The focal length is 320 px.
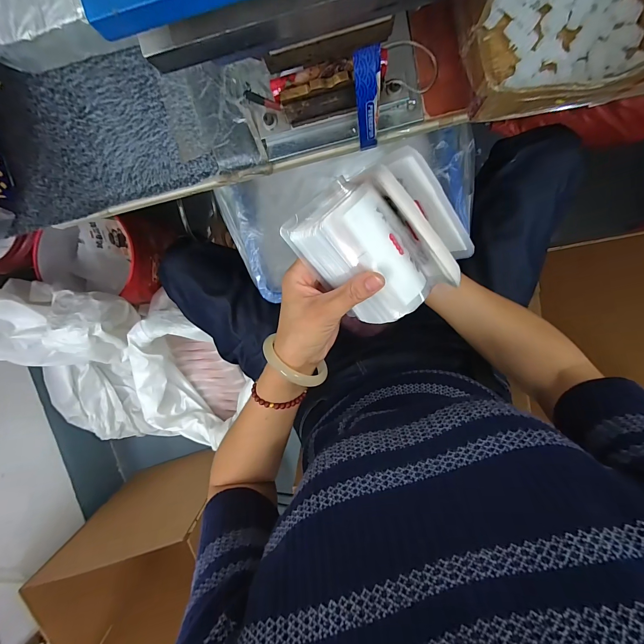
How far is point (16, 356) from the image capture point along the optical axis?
0.73 m

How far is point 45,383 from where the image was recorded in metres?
0.98

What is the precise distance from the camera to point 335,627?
0.17 meters

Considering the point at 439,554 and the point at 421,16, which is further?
the point at 421,16

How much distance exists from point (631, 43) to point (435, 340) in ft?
1.28

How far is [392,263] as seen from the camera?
0.28 m

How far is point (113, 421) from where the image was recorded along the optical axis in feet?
3.55

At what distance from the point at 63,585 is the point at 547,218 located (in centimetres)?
138.9

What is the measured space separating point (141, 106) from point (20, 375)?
926 millimetres

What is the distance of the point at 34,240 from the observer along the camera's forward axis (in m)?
0.77

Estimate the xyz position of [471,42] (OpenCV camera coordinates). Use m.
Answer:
(0.145, -0.270, 0.312)

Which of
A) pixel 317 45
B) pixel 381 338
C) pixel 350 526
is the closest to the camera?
pixel 350 526

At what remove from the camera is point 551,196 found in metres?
0.49

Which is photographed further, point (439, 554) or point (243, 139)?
point (243, 139)

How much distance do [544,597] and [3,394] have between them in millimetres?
1198

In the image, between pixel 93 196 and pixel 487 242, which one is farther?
pixel 487 242

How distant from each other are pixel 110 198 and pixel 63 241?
589 millimetres

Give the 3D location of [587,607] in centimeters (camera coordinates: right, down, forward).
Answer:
(12.1, 13.0, 14.7)

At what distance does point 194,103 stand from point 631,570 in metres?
0.53

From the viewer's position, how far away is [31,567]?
0.84m

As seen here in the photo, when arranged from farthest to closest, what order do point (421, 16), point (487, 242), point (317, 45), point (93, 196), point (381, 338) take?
point (381, 338)
point (487, 242)
point (93, 196)
point (421, 16)
point (317, 45)

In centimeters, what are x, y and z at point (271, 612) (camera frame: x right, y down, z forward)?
(-3.0, 17.3, 19.3)

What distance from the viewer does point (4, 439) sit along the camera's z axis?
857 millimetres
